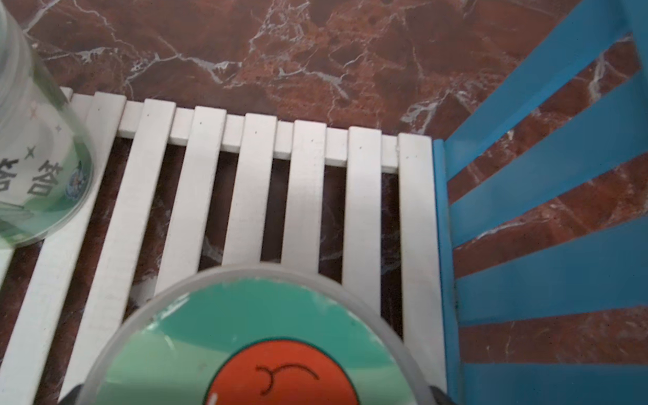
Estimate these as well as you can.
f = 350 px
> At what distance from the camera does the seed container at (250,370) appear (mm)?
72
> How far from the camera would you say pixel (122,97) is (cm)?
19.3
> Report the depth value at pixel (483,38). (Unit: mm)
297
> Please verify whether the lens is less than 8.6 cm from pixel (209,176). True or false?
False
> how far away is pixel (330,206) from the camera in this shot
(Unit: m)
0.217
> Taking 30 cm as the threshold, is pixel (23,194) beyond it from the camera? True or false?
False
